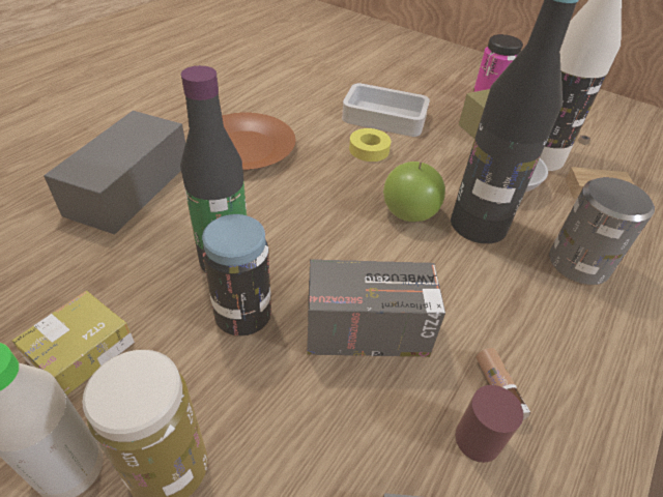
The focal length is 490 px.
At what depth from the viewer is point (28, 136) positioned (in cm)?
73.8

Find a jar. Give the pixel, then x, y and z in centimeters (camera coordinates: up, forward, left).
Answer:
[146,425], at (-10.8, 30.0, 11.3)

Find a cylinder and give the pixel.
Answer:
(488, 422)

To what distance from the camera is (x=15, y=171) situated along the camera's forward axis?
67.7 cm

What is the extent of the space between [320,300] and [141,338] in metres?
0.195

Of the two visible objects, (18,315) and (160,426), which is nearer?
(160,426)

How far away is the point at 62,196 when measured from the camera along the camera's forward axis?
1.923ft

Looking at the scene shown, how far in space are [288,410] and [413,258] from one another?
0.247 metres

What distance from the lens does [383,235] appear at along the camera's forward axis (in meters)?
0.628

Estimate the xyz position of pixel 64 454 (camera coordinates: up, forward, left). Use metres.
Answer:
(-0.148, 0.354, 0.192)

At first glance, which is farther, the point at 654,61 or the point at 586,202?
the point at 654,61

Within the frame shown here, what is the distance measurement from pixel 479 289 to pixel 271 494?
0.319 meters

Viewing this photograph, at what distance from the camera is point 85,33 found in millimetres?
1002

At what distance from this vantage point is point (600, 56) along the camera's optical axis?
2.049ft

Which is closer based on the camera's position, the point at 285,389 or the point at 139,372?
the point at 139,372

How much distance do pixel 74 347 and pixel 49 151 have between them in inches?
15.45

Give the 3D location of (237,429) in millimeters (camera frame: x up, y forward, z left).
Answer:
(-162, 439, 84)

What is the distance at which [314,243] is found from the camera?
61.0 centimetres

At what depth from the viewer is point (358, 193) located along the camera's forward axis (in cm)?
68.7

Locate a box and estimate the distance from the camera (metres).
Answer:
[373, 308], 0.450 metres

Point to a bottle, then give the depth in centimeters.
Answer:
(208, 156), 45.5 centimeters
